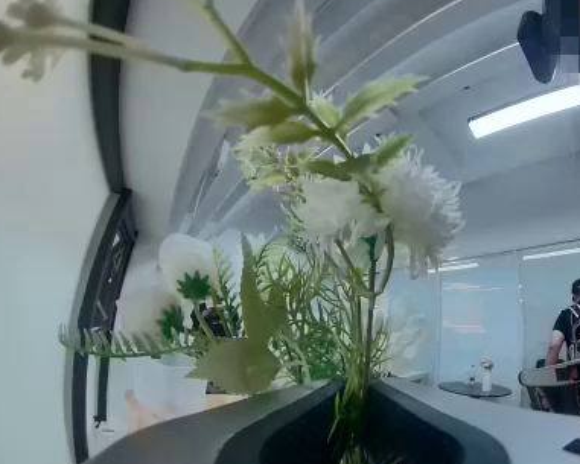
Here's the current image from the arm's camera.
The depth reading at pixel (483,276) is two hundred twenty-six centimetres.
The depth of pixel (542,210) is one hundred seventy-six centimetres.
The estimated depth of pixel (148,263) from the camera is two hundred centimetres.
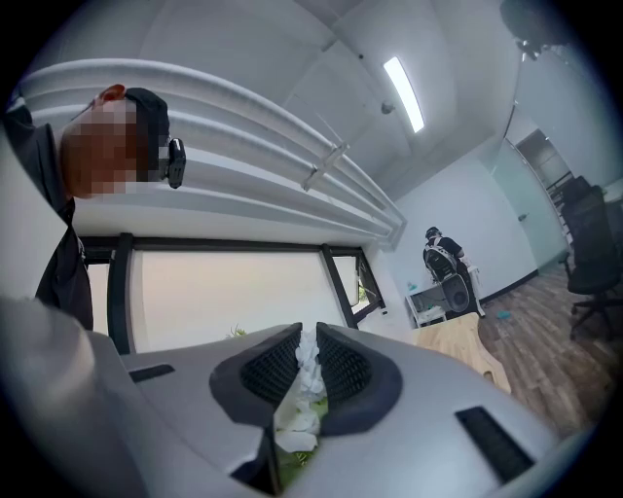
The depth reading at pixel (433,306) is one hundred seventy-one centimetres.
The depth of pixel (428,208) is two hundred twenty-three centimetres.
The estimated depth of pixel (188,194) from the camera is sixty-five centimetres.
